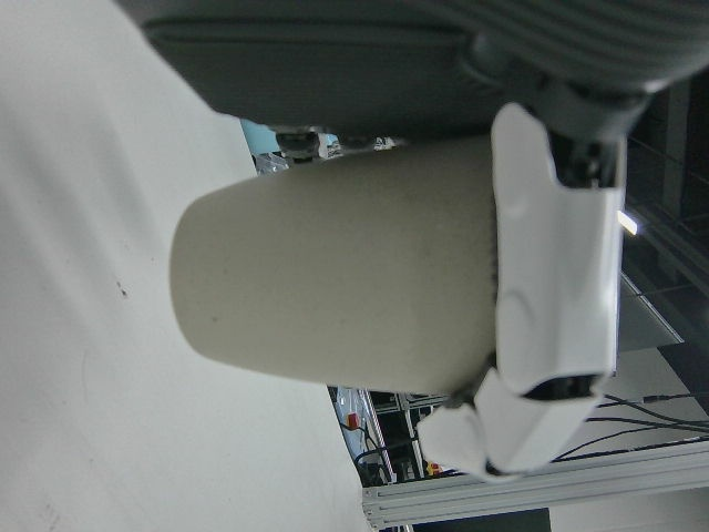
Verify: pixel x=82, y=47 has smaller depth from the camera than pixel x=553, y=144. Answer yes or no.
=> No.
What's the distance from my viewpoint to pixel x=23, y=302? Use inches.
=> 8.4 inches from the camera.
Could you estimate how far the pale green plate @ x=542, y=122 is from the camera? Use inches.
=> I'd need a view that shows the pale green plate, and this one doesn't.
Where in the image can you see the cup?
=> x=334, y=277
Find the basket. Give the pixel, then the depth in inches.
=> I can't tell, because I don't see any basket.
